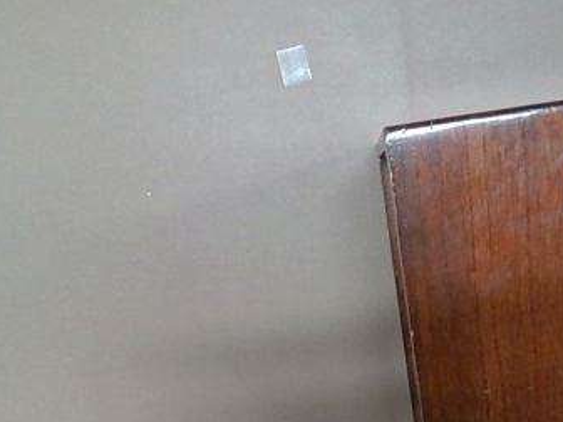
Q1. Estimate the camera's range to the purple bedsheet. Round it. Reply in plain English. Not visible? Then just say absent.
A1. absent

